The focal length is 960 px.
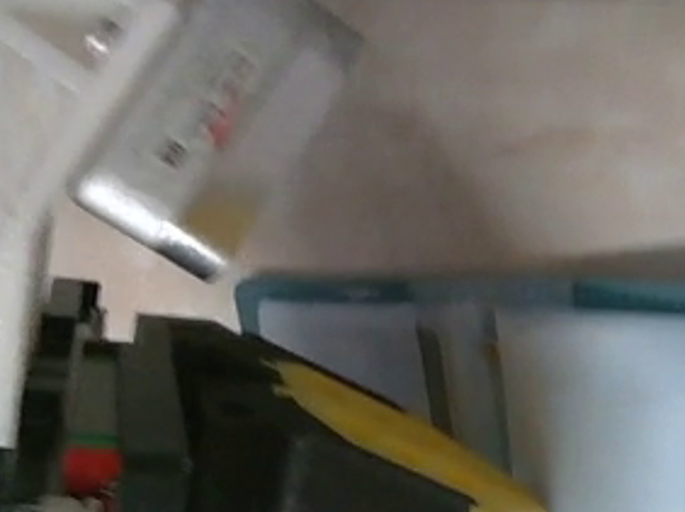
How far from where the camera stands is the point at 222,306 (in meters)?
0.261

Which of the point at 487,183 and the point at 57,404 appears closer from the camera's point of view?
the point at 57,404

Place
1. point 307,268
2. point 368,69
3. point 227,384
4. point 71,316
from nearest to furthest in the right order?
point 227,384
point 71,316
point 368,69
point 307,268

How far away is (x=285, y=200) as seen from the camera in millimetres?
235

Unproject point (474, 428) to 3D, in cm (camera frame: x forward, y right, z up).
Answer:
(20.1, 2.8, -3.7)

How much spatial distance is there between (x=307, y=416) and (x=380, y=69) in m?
0.083

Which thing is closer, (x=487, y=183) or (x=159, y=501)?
(x=159, y=501)

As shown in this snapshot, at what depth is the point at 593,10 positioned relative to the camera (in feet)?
0.556

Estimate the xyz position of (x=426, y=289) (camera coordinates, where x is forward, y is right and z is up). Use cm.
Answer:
(20.7, 1.8, -0.7)

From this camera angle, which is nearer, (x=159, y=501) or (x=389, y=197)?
(x=159, y=501)

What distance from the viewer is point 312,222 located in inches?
9.07

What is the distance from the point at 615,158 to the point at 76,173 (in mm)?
96

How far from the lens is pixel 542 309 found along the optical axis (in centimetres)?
18.6

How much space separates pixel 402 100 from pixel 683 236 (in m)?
0.068

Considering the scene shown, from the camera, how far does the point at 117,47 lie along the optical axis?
0.425 ft

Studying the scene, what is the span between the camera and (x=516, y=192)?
18.9 centimetres

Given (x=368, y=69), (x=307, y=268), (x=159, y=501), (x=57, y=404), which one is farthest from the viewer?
(x=307, y=268)

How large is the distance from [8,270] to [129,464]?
0.102 feet

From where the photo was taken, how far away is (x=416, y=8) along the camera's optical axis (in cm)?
19.6

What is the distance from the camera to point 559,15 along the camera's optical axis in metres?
0.174

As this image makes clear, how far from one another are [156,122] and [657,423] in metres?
0.101

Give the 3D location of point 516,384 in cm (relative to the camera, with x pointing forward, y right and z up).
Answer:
(19.2, 3.5, -2.6)

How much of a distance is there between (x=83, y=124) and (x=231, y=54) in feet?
0.071
